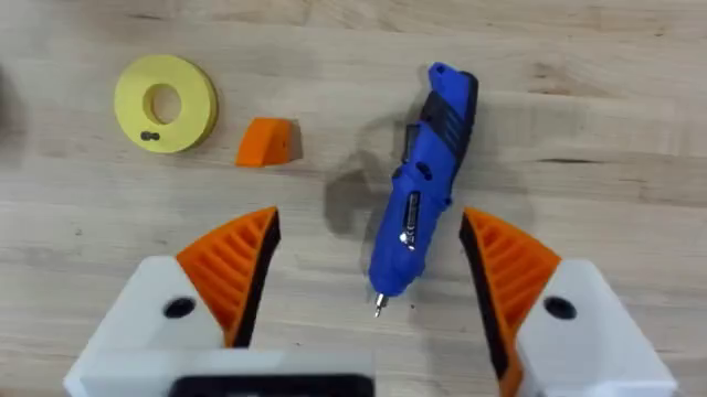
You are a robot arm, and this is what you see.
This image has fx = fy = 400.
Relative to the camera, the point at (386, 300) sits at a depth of 37.7cm.
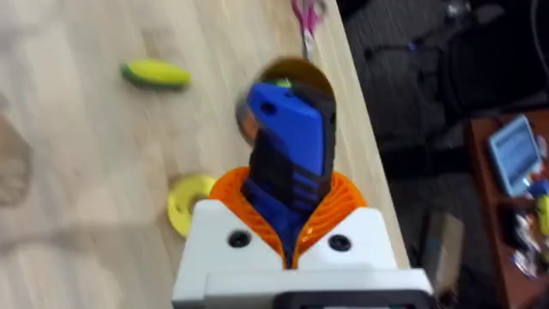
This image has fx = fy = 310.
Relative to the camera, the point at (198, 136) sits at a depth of 47.0cm.
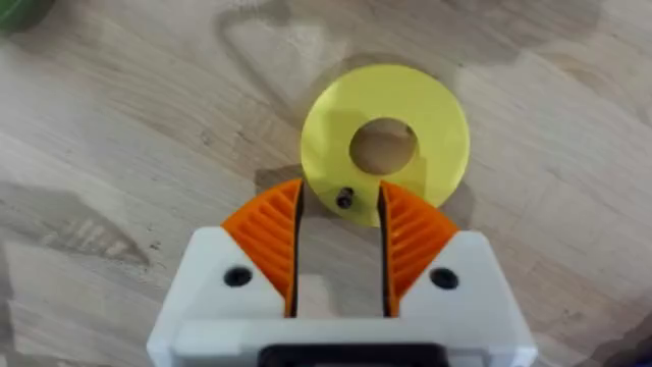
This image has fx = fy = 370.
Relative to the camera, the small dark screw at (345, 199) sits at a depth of 20.3cm.
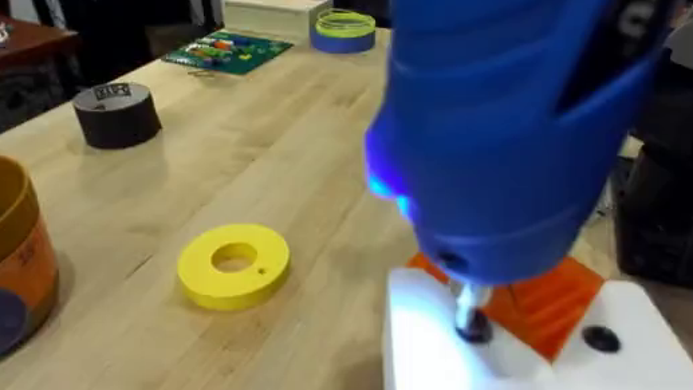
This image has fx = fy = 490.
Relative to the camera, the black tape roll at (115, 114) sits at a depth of 57.0cm.
